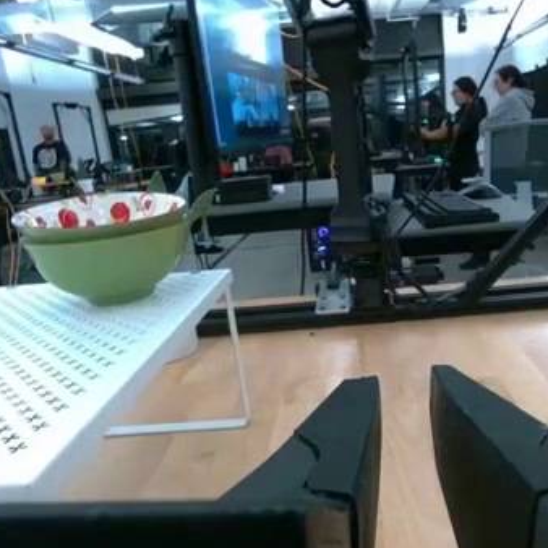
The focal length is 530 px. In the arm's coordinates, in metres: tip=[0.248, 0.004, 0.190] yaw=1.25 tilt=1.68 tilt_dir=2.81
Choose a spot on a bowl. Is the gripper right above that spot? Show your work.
Bowl: pixel (107, 261)
Going straight down, the gripper lands: below the image
Gap right in the image ≈ -0.179 m
Gap up in the image ≈ 0.250 m
Image right, in the arm's axes = (cos(yaw), sin(yaw)) = (cos(1.25), sin(1.25)) = (0.315, 0.949)
Image up, in the arm's axes = (-sin(yaw), cos(yaw)) = (-0.949, 0.315)
Move = gap right · image right + gap up · image up = -0.179 · (0.315, 0.949) + 0.250 · (-0.949, 0.315) = (-0.294, -0.091) m
New position = tip + move = (0.248, 0.004) + (-0.294, -0.091) = (-0.046, -0.087) m
Distance to move = √((-0.294)² + (-0.091)²) = 0.308 m
Lined up (within 0.02 m)? 0.308 ≥ 0.02, so no
